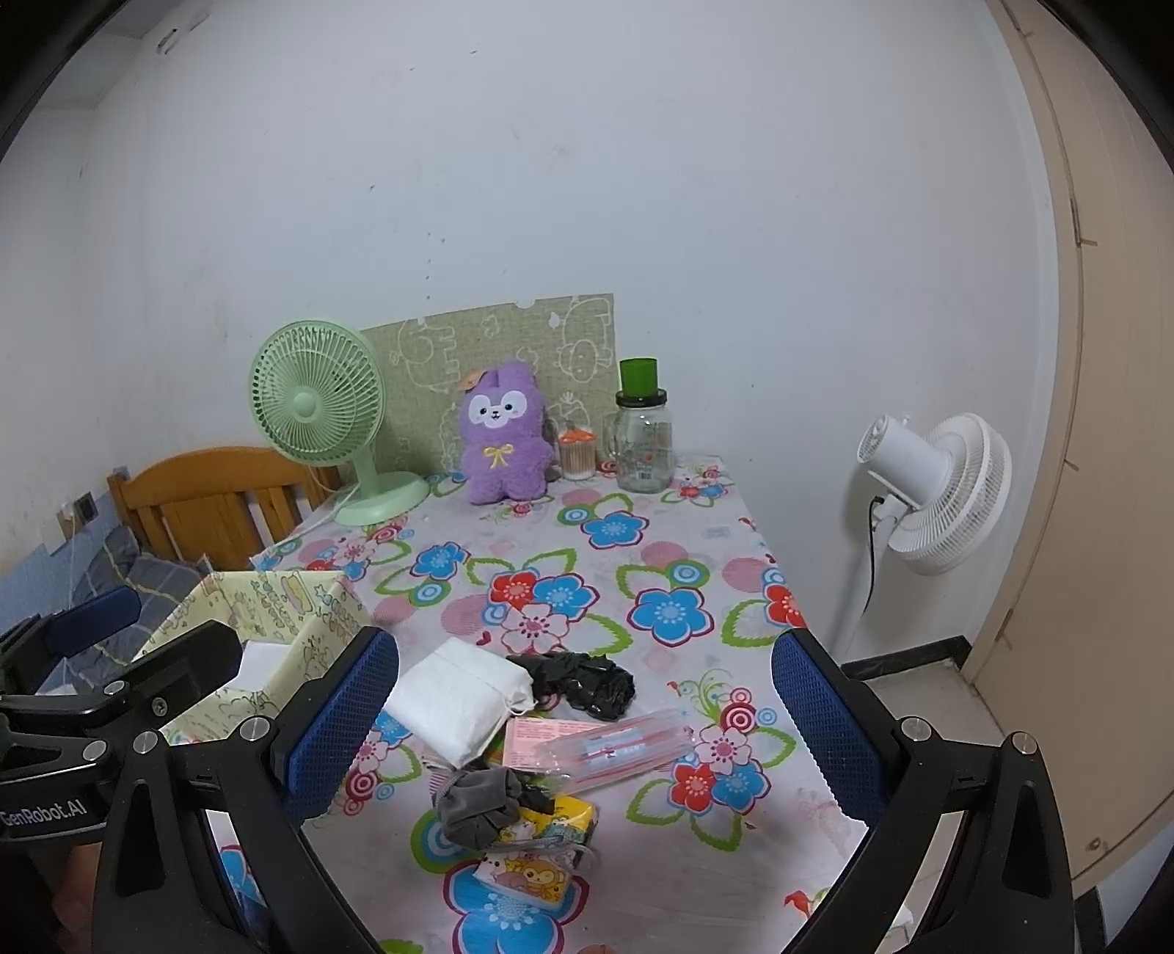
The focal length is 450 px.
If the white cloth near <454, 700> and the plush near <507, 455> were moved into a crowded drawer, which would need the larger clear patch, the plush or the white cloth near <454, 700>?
the plush
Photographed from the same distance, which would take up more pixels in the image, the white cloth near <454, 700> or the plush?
the plush
